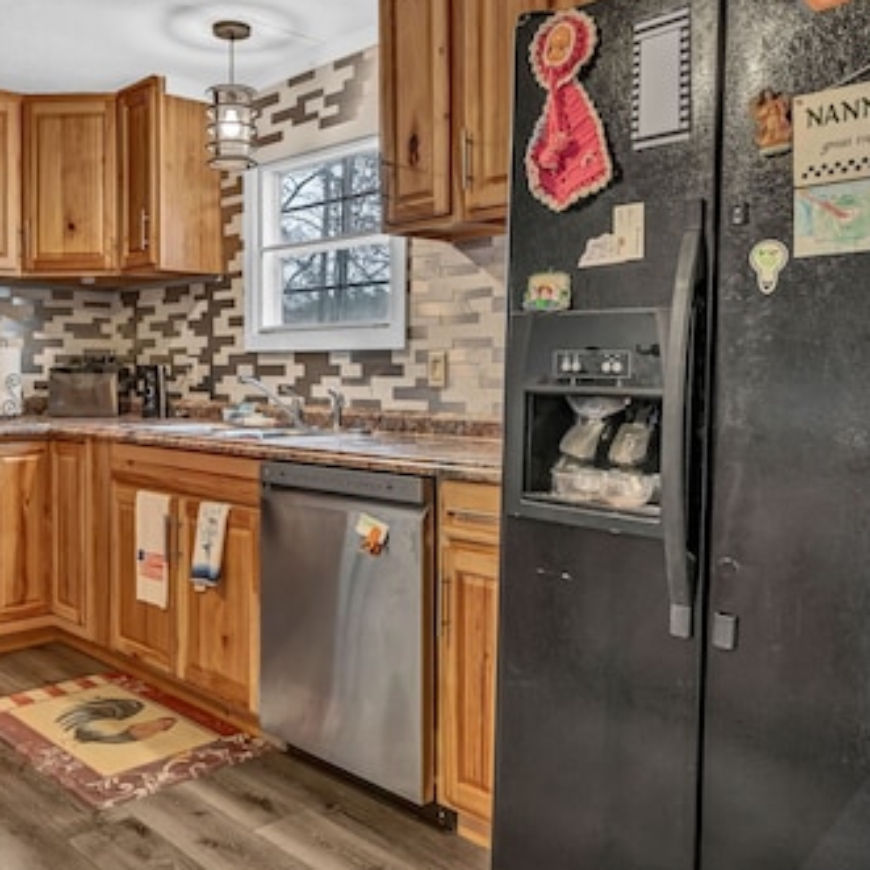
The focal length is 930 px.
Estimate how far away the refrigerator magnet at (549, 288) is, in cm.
178.2
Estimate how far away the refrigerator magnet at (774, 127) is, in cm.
146.3
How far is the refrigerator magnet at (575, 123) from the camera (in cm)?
177.0
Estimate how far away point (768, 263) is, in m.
1.455
